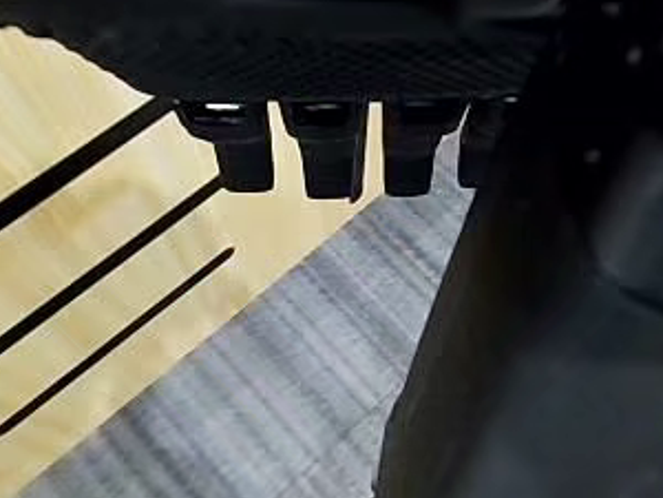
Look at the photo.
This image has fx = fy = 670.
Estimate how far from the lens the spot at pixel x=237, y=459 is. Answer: Roughly 68.7 centimeters from the viewpoint.
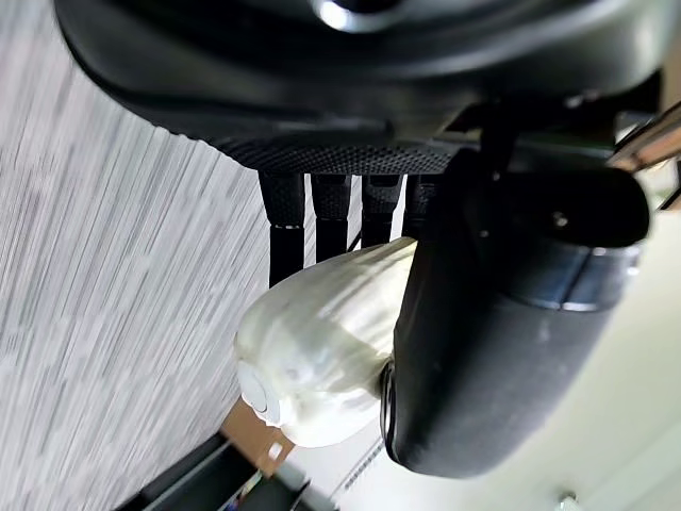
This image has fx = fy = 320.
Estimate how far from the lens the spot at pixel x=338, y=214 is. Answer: Roughly 14.7 centimeters from the viewpoint.
